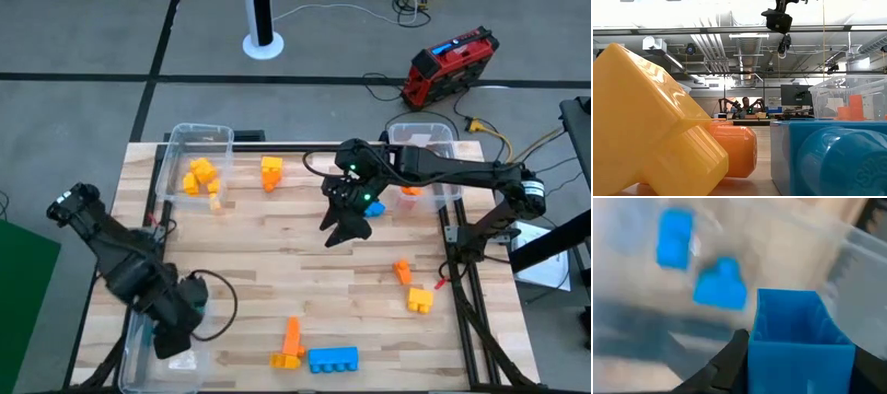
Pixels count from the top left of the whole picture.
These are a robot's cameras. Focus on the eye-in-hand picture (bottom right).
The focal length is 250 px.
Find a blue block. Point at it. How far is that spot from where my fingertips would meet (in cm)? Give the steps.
Where the fingertips would meet: at (791, 342), depth ≈ 11.0 cm
Blue block: at (798, 359), depth ≈ 7.5 cm
Forward = object depth − fingertip depth = 7.5 − 11.0 = -3.5 cm
Right of the fingertips ≈ -0.1 cm
Down from the fingertips ≈ -0.1 cm
Distance = √(forward² + right² + down²) = √((-3.5)² + (-0.1)² + (-0.1)²) = 3.5 cm
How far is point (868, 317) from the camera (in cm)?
42.2
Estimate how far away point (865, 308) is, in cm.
41.1
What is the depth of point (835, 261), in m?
0.350
